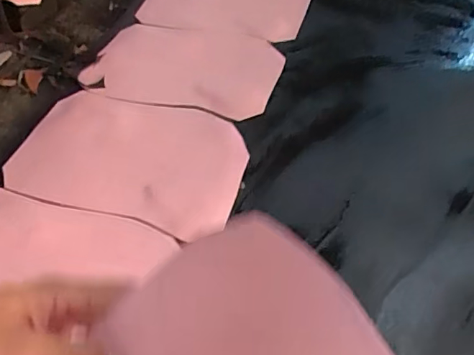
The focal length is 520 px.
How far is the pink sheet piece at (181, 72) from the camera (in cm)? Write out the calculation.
Edge pixels: (99, 52), (275, 86)
Physical size: about 27.1 cm
Size in the image = sqrt((275 - 99)^2 + (86 - 52)^2) = 179 px
Distance = focal length * physical size / size in the image = 520 * 27.1 / 179 = 78.7 cm
